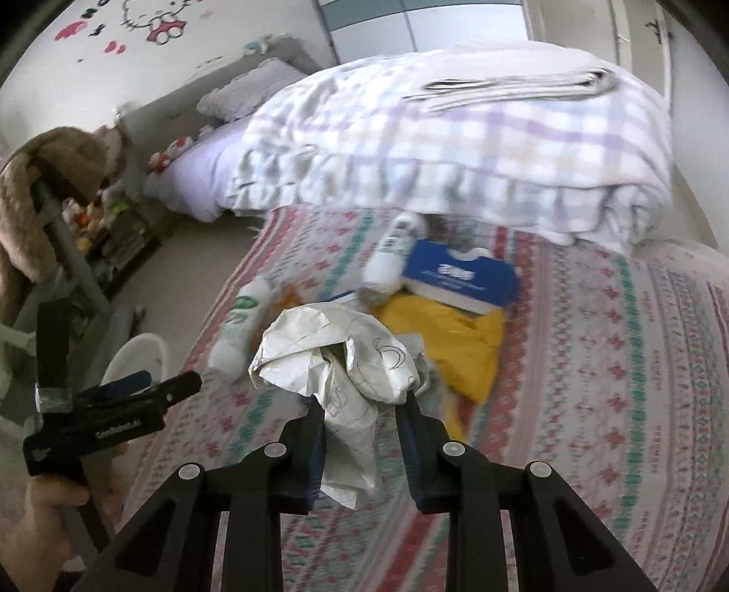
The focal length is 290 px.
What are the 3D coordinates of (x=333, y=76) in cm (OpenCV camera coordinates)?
(-5.3, -38.2, 39.5)

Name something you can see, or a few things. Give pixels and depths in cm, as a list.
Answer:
- patterned rug [598,391]: 15.7 cm

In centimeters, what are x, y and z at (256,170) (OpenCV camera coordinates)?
(-17.0, -20.1, 40.7)

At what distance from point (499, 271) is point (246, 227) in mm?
1108

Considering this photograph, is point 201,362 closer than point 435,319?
No

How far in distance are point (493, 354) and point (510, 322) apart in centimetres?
4.3

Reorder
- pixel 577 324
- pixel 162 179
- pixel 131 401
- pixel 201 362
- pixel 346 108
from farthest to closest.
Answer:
pixel 162 179, pixel 346 108, pixel 201 362, pixel 577 324, pixel 131 401

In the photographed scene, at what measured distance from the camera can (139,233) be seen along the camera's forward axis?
1276 millimetres

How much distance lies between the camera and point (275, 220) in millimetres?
401

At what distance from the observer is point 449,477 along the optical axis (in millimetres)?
65

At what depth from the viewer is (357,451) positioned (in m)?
0.095

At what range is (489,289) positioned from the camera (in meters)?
0.220

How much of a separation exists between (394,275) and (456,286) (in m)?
0.052

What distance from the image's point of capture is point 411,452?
0.079 meters

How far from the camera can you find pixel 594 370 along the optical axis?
0.168m

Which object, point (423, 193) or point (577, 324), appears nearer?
point (577, 324)

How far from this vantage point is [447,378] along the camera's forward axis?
0.628 ft

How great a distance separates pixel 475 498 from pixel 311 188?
1.146 feet
